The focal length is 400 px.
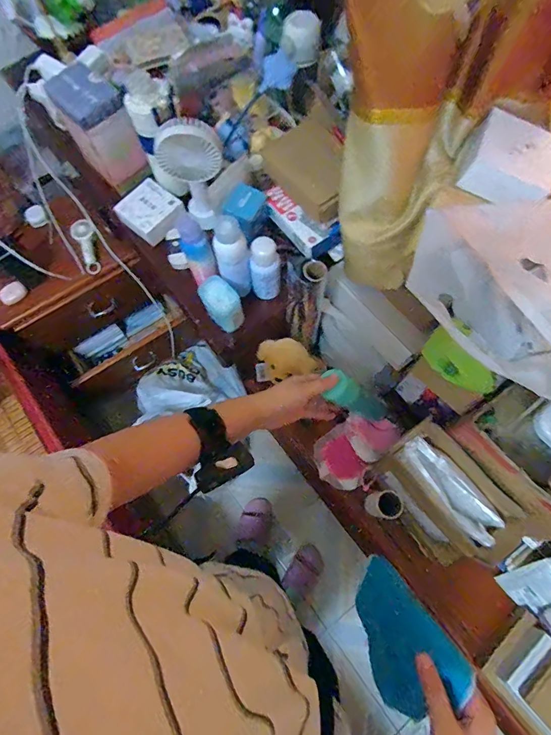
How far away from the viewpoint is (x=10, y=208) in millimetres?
1044

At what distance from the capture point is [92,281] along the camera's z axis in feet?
3.46

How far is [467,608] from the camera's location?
0.73 metres

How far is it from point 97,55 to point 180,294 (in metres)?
0.59

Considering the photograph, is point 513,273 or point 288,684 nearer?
point 288,684

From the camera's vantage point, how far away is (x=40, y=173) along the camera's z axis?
1.03 m

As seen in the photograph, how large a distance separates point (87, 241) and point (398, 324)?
83.6 centimetres

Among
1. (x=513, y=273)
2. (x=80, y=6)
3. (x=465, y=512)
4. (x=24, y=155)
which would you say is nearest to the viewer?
(x=513, y=273)

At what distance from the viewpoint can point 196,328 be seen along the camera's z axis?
1318 millimetres

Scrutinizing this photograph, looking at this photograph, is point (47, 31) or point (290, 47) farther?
point (47, 31)

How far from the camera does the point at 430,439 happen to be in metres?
0.63

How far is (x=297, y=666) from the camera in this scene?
40.5 centimetres

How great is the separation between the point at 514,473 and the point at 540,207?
0.35 m

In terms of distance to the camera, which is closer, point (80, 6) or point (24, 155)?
point (80, 6)

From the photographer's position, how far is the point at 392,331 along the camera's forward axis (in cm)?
67.9

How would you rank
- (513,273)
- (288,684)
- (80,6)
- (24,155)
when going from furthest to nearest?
(24,155)
(80,6)
(513,273)
(288,684)

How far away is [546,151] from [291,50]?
0.41 m

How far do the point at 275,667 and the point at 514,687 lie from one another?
1.662 feet

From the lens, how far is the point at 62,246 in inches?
44.13

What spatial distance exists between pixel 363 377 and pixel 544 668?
527 mm

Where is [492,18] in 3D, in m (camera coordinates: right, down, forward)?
(0.234, -0.376, 0.428)

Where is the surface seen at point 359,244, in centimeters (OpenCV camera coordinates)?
(12.7, -18.5, 59.9)

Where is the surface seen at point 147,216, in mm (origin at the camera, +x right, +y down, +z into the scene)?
(-239, -282, 743)
